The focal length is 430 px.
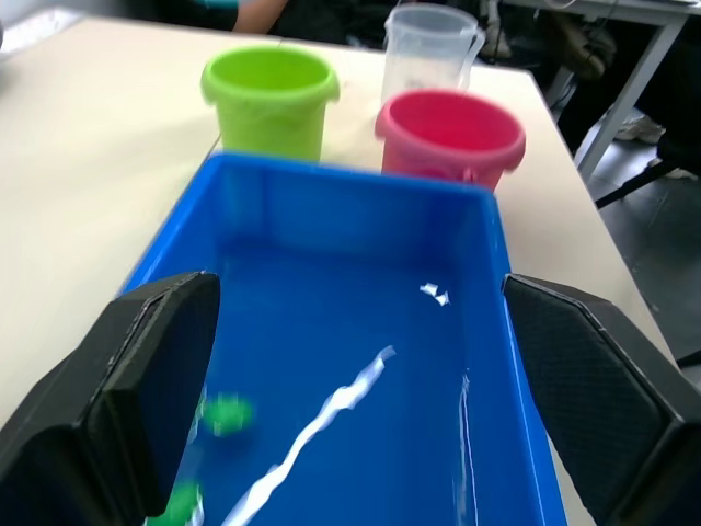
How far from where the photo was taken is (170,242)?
231 mm

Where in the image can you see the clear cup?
(429, 44)

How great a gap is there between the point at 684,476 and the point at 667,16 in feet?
3.951

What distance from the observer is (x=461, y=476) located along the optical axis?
0.701 ft

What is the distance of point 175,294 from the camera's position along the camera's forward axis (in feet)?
0.241

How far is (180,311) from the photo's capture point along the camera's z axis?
0.234ft

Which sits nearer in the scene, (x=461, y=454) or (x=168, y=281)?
(x=168, y=281)

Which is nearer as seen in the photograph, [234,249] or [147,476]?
[147,476]

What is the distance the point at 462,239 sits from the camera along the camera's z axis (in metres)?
0.306

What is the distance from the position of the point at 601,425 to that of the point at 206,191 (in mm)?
254

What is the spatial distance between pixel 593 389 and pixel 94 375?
7.2 centimetres

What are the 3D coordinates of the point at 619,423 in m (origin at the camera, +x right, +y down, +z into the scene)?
(0.038, 0.023, 0.060)

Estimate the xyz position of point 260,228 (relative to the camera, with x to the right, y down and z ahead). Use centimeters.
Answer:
(-6.7, -2.5, 31.9)

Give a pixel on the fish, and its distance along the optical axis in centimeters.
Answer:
(228, 413), 21.5 centimeters

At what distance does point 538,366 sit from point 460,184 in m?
0.228

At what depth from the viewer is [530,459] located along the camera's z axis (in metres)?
0.161

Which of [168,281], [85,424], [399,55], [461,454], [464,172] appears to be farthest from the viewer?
[399,55]

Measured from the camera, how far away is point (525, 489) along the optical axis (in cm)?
16.0

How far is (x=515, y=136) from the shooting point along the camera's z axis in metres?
0.352
